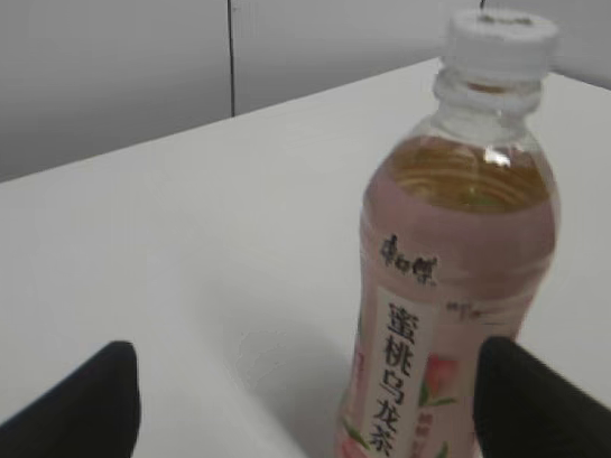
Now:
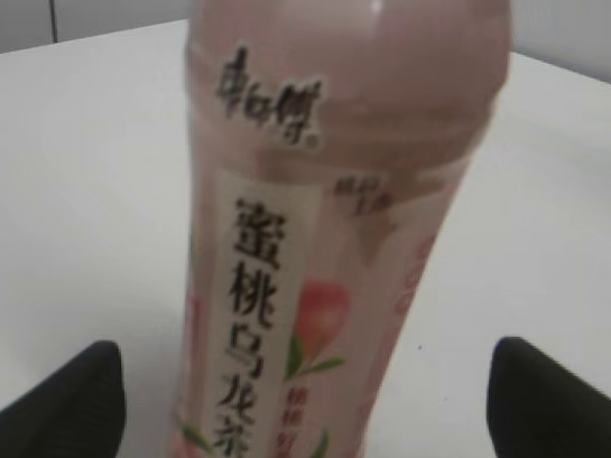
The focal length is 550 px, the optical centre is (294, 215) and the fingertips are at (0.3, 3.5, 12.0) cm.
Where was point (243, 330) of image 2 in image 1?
[391, 375]
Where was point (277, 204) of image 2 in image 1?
[413, 311]
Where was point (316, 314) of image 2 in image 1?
[437, 371]
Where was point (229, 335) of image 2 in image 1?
[382, 376]
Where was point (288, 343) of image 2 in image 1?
[420, 386]
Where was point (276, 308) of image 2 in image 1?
[412, 365]
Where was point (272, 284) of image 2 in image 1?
[410, 351]
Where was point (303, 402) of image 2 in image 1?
[429, 423]
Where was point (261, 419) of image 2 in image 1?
[401, 430]
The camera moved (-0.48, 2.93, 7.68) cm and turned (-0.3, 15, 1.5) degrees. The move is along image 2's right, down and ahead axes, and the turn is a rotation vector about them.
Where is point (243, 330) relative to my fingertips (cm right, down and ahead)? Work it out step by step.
Same point in image 1: (391, 375)
Lens distortion: small
Corrected for the turn = (391, 375) rotated by (0.3, -15, -1.5) degrees = (250, 369)
Shift in y = 369 - 330 = 39 px
Pixels from centre = 369 - 215 = 154 px
Depth = (focal length · move down - pixels from centre · move ahead) / shift = (550 · 2.93 - 154 · 7.68) / 39 = (1611.5 - 1182.72) / 39 = 428.78 / 39 = 11.0 cm
Right of the camera = (x - centre x) · depth / focal length = (243 - 294) · 11.0 / 550 = -1.0 cm
Down from the camera = (y - centre y) · depth / focal length = (330 - 215) · 11.0 / 550 = 2.3 cm
Offset = (right, down, depth) - fingertips = (-1.0, 2.3, 11.0) - (0.3, 3.5, 12.0) = (-1.3, -1.2, -1.0) cm
Is that point where the fingertips would close? maybe
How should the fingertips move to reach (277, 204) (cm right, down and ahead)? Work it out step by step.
Same point in image 1: (413, 311)
Lens distortion: small
Corrected for the turn = (413, 311) rotated by (0.3, -15, -1.5) degrees = (270, 305)
Shift in y = 305 - 204 = 101 px
Pixels from centre = 305 - 215 = 90 px
Depth = (focal length · move down - pixels from centre · move ahead) / shift = (550 · 2.93 - 90 · 7.68) / 101 = (1611.5 - 691.2) / 101 = 920.3 / 101 = 9.1 cm
Right of the camera = (x - centre x) · depth / focal length = (277 - 294) · 9.1 / 550 = -0.3 cm
Down from the camera = (y - centre y) · depth / focal length = (204 - 215) · 9.1 / 550 = -0.2 cm
Offset = (right, down, depth) - fingertips = (-0.3, -0.2, 9.1) - (0.3, 3.5, 12.0) = (-0.6, -3.7, -2.9) cm
Is that point where the fingertips would close? no
